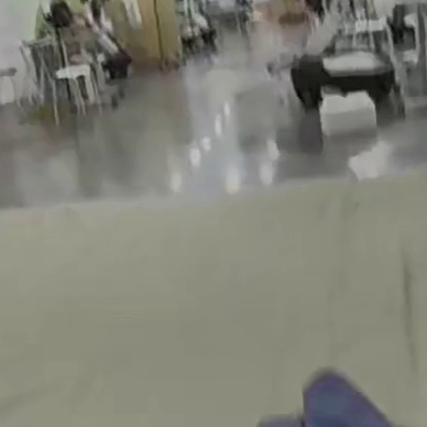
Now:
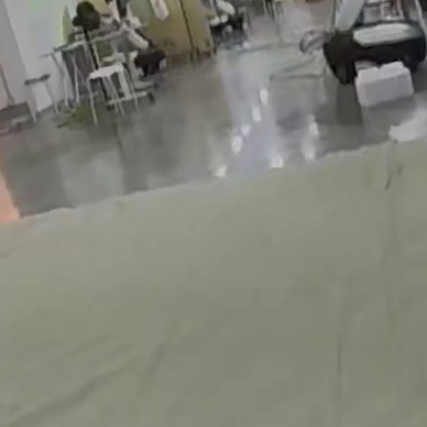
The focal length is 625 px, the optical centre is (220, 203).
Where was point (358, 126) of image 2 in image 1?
[318, 153]
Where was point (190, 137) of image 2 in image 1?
[150, 146]
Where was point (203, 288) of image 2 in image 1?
[144, 307]
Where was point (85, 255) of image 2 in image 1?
[29, 260]
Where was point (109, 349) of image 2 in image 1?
[42, 361]
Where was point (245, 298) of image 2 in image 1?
[186, 322]
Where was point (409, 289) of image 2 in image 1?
[354, 330]
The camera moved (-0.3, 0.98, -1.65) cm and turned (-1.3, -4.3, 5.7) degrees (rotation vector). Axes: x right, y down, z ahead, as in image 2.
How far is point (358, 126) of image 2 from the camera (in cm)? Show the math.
Match in image 1: (318, 153)
Lens distortion: small
Without the rotation = (318, 153) rotated by (1.3, 4.3, -5.7) degrees = (361, 126)
Parallax in x = 361 - 358 = 3 px, too small to triangulate
Depth by eye: about 331.0 cm
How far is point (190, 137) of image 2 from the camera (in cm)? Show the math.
Match in image 1: (150, 146)
Lens distortion: small
Without the rotation = (150, 146) rotated by (1.3, 4.3, -5.7) degrees = (191, 137)
Parallax in x = 191 - 190 = 1 px, too small to triangulate
Depth by eye: about 418.0 cm
